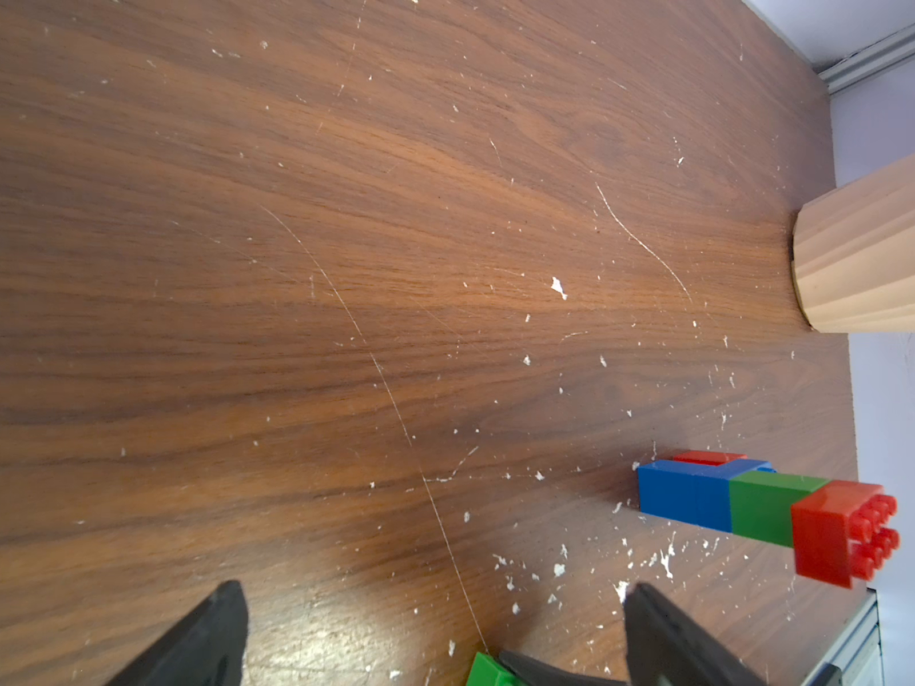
right shift needed to reach the green brick at x=764, y=494? True or false? -> True.
What forward distance along the gripper's axis separates the fingertips from the green brick at x=764, y=494? I need it in centimetres. -> 10.3
